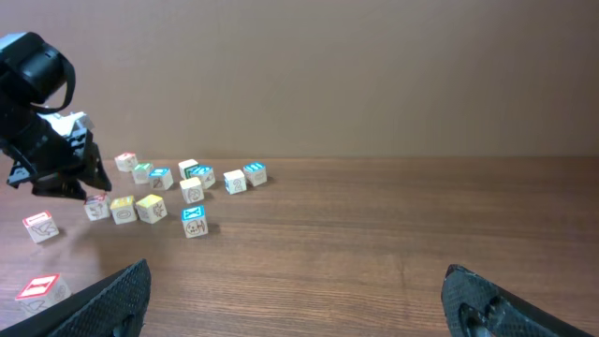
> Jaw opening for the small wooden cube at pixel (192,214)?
Just about 2.9 cm.
